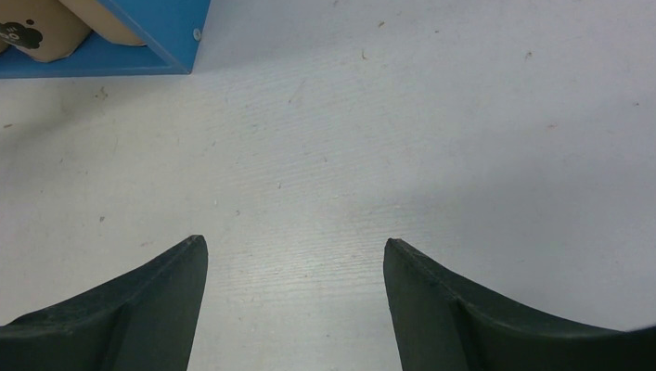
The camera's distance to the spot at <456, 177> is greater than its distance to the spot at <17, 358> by 218 mm.
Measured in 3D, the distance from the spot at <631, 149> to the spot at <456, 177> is 96 mm.
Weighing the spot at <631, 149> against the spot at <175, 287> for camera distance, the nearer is the spot at <175, 287>.
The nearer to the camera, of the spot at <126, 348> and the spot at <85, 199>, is the spot at <126, 348>.
